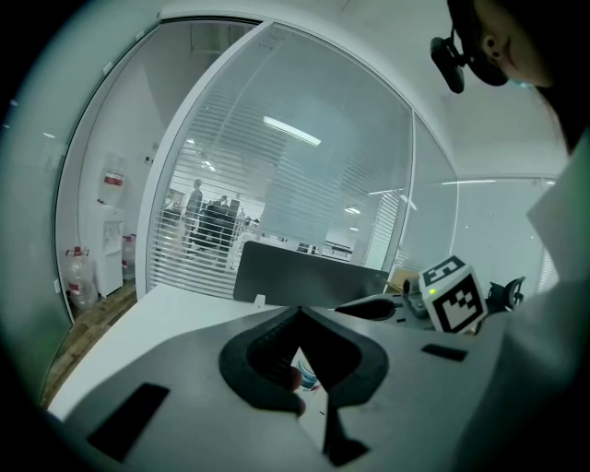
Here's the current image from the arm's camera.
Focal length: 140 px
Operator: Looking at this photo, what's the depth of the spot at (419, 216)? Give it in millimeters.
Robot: The distance between the lens and the spot at (419, 216) is 851 mm.
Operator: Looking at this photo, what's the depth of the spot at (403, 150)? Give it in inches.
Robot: From where the picture was taken, the spot at (403, 150) is about 29.1 in away.
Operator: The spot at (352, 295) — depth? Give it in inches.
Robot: Relative to the camera, the spot at (352, 295) sits at a depth of 26.2 in.
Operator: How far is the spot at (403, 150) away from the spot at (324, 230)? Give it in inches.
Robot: Measured in 3D, the distance from the spot at (403, 150) to the spot at (324, 230) is 33.1 in.
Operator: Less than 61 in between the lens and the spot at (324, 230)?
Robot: Yes
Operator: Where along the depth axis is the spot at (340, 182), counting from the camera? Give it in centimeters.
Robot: In camera coordinates, the spot at (340, 182) has a depth of 63.1 cm.
